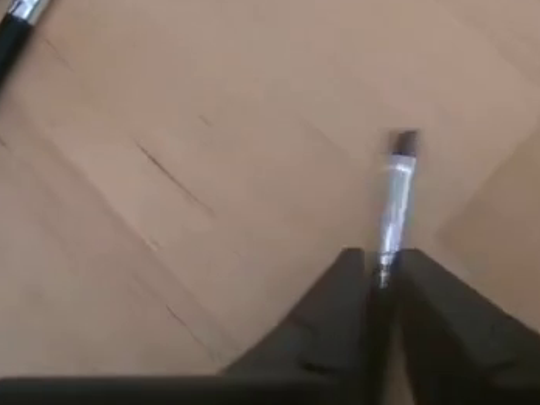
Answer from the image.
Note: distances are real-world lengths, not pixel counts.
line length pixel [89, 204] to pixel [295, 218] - 43 mm.
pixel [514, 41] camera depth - 108 mm.
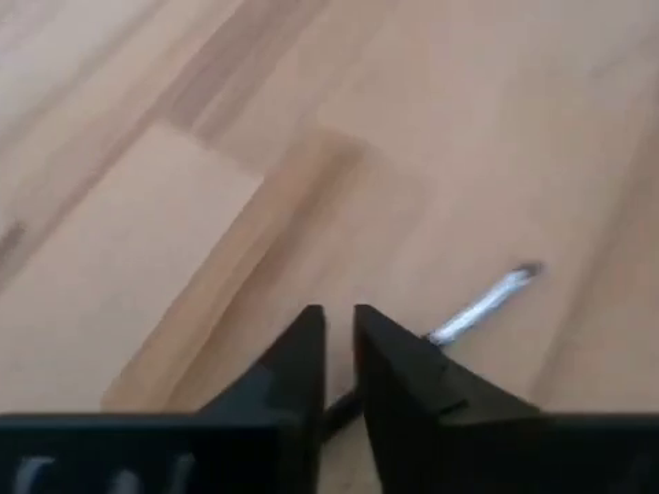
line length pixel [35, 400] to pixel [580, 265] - 150 mm.
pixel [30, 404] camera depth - 105 mm.
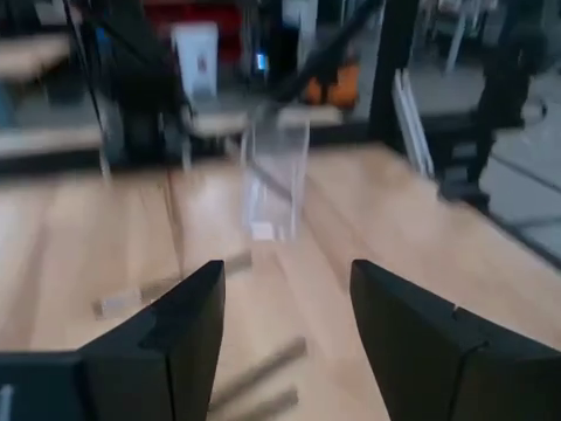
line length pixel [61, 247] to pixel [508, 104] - 710 mm.
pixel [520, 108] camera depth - 671 mm.
